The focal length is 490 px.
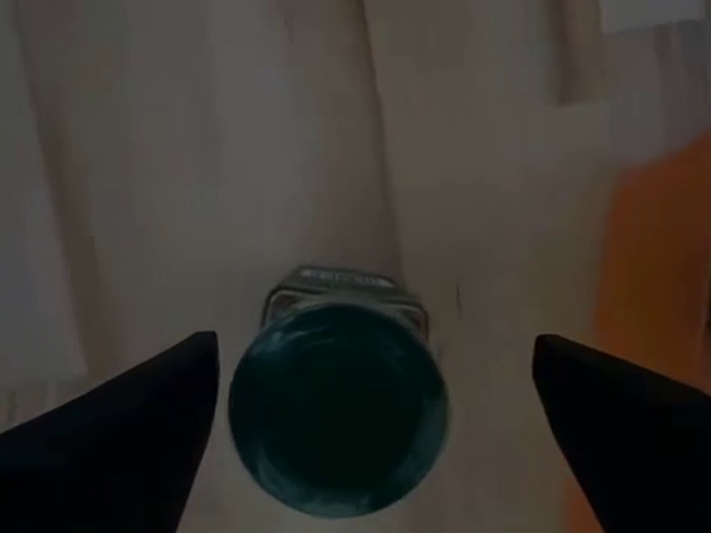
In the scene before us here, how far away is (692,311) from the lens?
8.16 inches

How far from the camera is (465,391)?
0.683 feet

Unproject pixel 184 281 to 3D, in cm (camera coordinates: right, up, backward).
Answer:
(-7.1, -0.6, -20.1)

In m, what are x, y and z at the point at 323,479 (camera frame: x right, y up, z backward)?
(-0.007, -0.047, -0.107)

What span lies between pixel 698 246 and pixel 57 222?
0.27 metres

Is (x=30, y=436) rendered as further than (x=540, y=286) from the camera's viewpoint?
No

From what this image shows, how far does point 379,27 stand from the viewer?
195 mm

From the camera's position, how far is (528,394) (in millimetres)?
209

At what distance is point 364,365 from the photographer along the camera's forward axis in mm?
106

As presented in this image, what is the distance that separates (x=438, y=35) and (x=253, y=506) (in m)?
0.21

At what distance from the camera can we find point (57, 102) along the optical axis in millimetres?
194

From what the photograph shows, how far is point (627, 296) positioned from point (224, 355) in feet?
0.56

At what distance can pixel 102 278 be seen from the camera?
0.20m

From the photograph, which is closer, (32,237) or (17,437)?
(17,437)

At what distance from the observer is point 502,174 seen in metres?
0.20

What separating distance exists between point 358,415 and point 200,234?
4.80 inches

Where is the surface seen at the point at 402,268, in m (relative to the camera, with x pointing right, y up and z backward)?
(0.019, -0.001, -0.203)

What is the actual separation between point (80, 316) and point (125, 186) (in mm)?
58

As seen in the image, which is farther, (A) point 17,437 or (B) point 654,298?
(B) point 654,298

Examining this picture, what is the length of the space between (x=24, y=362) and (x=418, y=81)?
0.662 feet

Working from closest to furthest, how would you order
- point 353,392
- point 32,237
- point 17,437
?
point 17,437, point 353,392, point 32,237

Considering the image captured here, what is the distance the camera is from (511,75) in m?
0.20

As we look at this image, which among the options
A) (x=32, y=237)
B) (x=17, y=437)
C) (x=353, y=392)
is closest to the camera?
(x=17, y=437)
